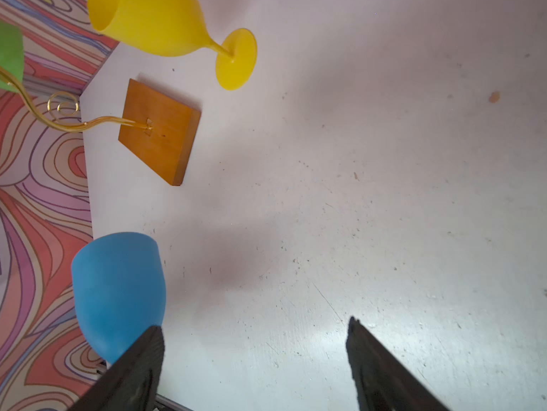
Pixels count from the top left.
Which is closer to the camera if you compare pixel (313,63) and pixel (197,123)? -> pixel (313,63)
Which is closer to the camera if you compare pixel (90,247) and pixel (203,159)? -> pixel (90,247)
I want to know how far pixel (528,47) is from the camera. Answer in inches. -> 7.3
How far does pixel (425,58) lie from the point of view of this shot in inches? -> 8.5
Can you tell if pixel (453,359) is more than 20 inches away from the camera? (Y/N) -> N.
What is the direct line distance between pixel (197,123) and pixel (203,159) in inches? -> 2.1
